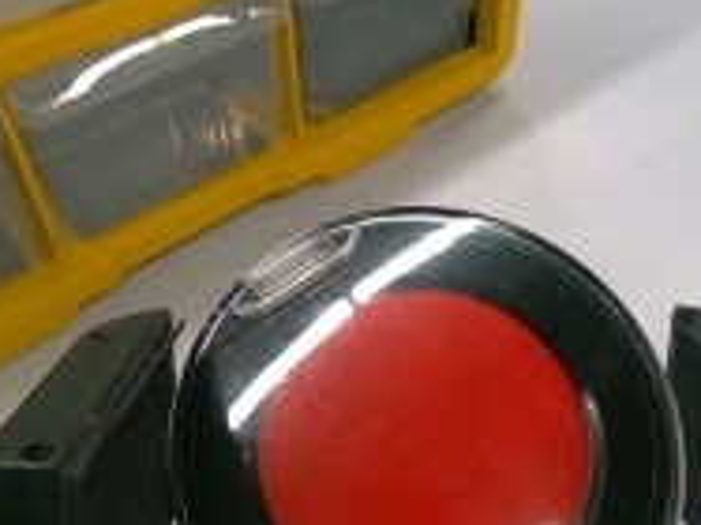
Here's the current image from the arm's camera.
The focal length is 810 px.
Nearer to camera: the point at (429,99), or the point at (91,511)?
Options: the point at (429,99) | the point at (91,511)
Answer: the point at (91,511)
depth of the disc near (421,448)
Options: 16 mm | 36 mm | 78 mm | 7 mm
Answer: 78 mm
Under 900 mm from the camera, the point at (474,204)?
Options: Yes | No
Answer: Yes
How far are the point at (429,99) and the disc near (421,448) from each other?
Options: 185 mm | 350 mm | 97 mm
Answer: 350 mm
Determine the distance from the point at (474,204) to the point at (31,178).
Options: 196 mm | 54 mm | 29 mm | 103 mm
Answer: 196 mm
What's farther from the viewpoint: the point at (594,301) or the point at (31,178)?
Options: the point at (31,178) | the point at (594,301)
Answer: the point at (31,178)
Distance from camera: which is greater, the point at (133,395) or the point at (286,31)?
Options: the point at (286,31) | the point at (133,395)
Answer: the point at (286,31)
